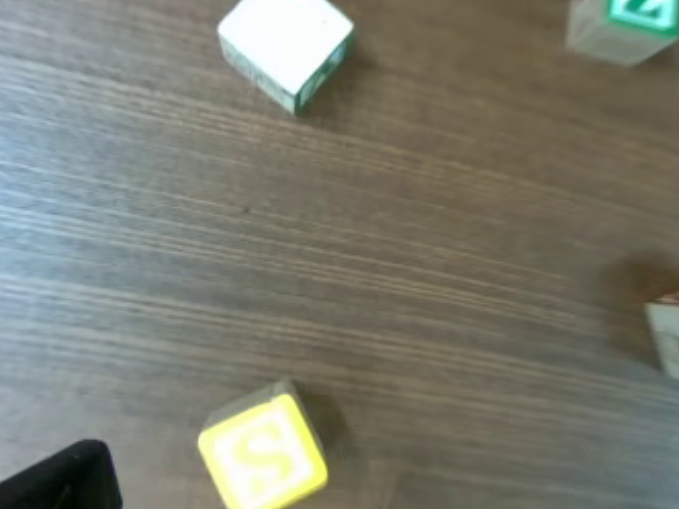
What is the depth value of the spot at pixel 232,170? Reply in plain English. Approximately 0.235 m.
What's the camera's distance to the spot at pixel 123,217? Reply in plain English. Approximately 0.232 m.
For this image, determine the depth of the spot at pixel 178,62. Reply in plain English. Close to 0.235 m.
